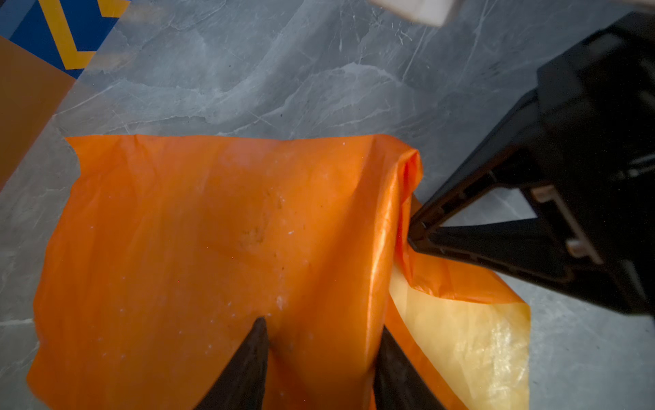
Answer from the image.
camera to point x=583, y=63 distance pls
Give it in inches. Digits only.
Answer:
2.8
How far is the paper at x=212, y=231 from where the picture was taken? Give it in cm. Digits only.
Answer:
10.8
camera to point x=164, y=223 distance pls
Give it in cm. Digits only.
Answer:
11.4
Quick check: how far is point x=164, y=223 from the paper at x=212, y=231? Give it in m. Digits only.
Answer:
0.028
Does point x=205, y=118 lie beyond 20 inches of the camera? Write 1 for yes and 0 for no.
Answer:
0
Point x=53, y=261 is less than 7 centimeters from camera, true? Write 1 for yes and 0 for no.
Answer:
0
